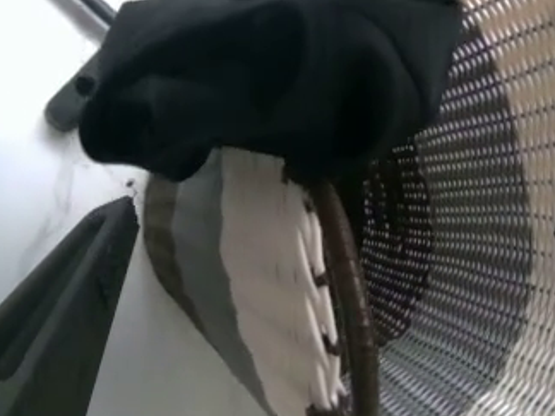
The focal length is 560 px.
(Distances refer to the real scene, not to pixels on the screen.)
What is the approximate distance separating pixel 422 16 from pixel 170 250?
389mm

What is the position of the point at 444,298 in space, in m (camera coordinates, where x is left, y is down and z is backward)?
(-0.194, 0.105, -0.633)

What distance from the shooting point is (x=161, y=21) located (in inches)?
11.26

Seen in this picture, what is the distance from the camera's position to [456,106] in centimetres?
57.3

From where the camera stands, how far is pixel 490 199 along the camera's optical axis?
575mm

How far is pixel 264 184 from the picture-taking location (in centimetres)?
31.4

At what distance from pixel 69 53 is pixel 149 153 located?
0.406 meters

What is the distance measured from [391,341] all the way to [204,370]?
25.1 centimetres

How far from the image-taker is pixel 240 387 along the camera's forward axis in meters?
0.751

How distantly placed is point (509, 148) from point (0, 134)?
1.790ft

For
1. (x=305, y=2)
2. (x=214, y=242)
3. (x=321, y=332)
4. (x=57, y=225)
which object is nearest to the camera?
(x=305, y=2)

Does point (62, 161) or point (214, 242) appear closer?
point (214, 242)

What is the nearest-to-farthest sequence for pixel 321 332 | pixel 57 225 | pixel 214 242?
pixel 321 332 → pixel 214 242 → pixel 57 225

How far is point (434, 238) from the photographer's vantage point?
25.91 inches

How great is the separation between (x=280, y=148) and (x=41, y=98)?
48.6cm

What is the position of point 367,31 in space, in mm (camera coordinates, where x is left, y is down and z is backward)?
(-35, -68, -215)

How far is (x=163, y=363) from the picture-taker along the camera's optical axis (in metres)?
0.712

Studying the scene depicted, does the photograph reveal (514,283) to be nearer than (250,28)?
No

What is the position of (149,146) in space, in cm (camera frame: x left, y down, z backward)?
(7.0, -3.4, -31.2)

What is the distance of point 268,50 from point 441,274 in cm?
48.6

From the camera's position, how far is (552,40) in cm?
45.6

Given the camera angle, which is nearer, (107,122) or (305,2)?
(305,2)

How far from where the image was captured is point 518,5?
465mm
